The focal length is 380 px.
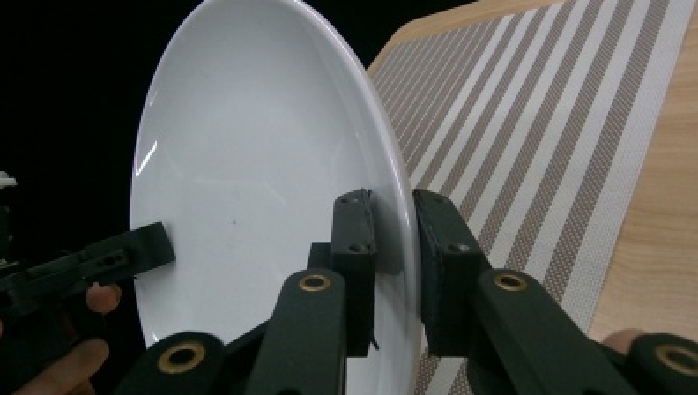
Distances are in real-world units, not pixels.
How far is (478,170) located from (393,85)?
0.188 meters

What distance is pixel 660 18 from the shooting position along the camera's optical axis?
255 mm

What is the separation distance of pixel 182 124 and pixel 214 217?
0.174 ft

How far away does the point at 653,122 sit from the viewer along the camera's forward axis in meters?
0.212

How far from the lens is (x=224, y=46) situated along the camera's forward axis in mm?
164

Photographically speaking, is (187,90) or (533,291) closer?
(533,291)

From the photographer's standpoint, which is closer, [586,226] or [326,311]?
[326,311]

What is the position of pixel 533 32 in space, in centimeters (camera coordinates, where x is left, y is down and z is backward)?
(-16.1, -14.4, -32.8)

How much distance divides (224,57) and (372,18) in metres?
1.329

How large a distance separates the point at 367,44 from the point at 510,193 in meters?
1.253

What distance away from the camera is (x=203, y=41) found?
168 millimetres

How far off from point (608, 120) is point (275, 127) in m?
0.203

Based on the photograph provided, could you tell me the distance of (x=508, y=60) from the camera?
1.067 ft

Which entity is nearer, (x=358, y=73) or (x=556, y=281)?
(x=358, y=73)

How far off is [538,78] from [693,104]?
0.342ft

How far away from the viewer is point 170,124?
0.666 feet

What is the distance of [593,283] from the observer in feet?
0.587

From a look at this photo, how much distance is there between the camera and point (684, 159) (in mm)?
189

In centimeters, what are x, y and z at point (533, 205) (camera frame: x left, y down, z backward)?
(-11.0, 0.5, -22.5)

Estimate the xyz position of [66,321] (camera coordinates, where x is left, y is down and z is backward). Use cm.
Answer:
(16.0, 7.0, -21.9)

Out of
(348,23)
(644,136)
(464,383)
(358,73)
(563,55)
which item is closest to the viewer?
(358,73)

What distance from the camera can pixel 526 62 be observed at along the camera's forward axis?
12.23 inches

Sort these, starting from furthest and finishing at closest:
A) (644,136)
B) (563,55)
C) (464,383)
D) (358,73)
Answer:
(563,55)
(644,136)
(464,383)
(358,73)
